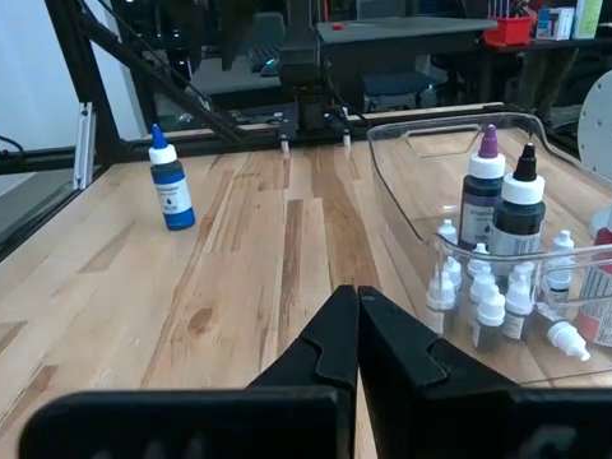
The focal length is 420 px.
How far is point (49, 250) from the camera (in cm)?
46.7
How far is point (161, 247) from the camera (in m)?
0.452
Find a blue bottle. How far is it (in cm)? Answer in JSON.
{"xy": [167, 167], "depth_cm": 45.1}
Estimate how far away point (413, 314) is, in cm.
32.9
